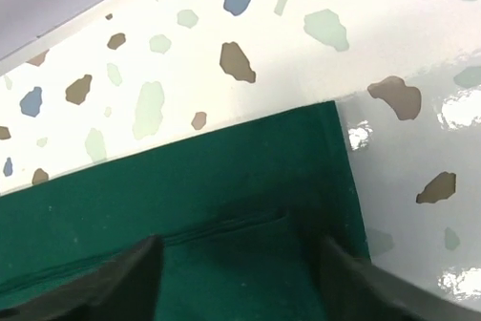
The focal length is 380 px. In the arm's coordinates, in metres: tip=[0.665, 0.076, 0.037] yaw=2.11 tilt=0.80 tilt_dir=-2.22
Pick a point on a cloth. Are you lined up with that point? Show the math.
Cloth: pixel (217, 279)
Where the gripper would land if lowered vertically: (250, 236)
Error right in the image ~ -0.017 m
Error up in the image ~ -0.022 m
Image right, in the arm's axes = (cos(yaw), sin(yaw)) = (cos(2.11), sin(2.11)) = (-0.513, 0.858)
Image up, in the arm's axes = (-sin(yaw), cos(yaw)) = (-0.858, -0.513)
Move = error right * image right + error up * image up = -0.017 * (-0.513, 0.858) + (-0.022) * (-0.858, -0.513) = (0.028, -0.003) m
Target = tip + move = (0.665, 0.076) + (0.028, -0.003) = (0.693, 0.073) m
Length of the move = sqrt(0.028**2 + (-0.003)**2) = 0.028 m
Lined up (within 0.02 m)? 0.028 >= 0.02, so no
